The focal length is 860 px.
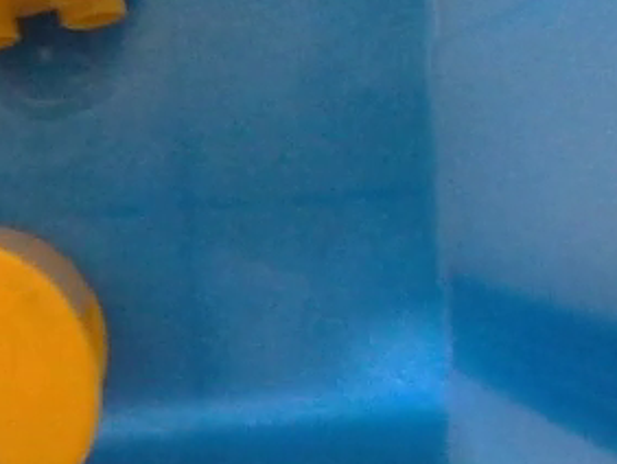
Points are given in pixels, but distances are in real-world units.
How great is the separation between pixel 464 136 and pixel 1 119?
0.244ft

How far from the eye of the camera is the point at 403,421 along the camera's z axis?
147mm

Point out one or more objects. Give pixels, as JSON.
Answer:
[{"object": "blue container", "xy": [602, 42]}]

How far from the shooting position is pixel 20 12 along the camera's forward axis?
0.406ft

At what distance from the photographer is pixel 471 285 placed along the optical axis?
14.4 centimetres

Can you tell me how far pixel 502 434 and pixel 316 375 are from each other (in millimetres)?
32

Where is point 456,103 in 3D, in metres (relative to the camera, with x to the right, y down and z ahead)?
(0.024, -0.021, 0.142)

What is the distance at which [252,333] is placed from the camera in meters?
0.141

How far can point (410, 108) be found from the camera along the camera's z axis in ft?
0.469

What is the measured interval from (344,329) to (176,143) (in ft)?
0.136

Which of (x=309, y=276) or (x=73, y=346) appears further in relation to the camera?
(x=309, y=276)

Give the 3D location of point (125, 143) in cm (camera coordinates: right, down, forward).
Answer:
(-2.9, -1.4, 13.5)

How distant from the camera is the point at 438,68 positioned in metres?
0.144

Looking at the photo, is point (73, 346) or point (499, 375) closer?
point (73, 346)

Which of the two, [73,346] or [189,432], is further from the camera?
[189,432]

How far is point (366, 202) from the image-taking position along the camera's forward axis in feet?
0.469

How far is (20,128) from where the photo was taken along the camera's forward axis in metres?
0.132
